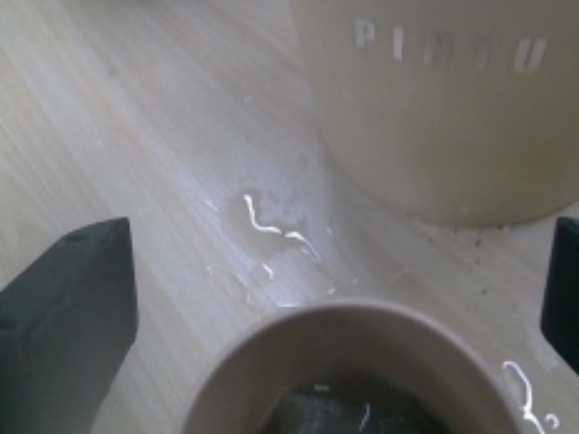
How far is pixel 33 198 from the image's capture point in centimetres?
26.1

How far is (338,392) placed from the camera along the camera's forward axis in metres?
0.155

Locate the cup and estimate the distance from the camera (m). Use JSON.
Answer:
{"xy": [350, 415], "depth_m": 0.153}

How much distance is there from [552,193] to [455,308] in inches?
2.21

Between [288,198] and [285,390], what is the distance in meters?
0.104

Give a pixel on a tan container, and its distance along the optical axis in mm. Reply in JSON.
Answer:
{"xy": [497, 53], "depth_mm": 137}

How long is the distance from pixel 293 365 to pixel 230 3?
0.239 metres

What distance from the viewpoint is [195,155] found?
260 mm

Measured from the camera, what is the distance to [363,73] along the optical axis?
0.165 metres

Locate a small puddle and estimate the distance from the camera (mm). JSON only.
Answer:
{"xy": [273, 225], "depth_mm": 233}

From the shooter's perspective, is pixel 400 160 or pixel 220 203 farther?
pixel 220 203

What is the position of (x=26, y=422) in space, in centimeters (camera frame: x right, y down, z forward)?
(-3.1, 2.5, 6.5)

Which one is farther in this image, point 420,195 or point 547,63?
point 420,195

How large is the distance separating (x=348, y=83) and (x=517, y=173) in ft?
0.217

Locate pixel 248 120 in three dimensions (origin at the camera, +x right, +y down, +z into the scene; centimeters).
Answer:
(-2.0, -4.7, 26.6)

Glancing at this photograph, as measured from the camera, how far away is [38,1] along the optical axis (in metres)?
0.346

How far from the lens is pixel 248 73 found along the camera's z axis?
0.283 m

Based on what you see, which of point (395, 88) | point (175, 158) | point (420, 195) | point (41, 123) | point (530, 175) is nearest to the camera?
point (395, 88)

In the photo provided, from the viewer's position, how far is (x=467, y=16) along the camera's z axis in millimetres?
129

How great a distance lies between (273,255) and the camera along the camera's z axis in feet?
0.741
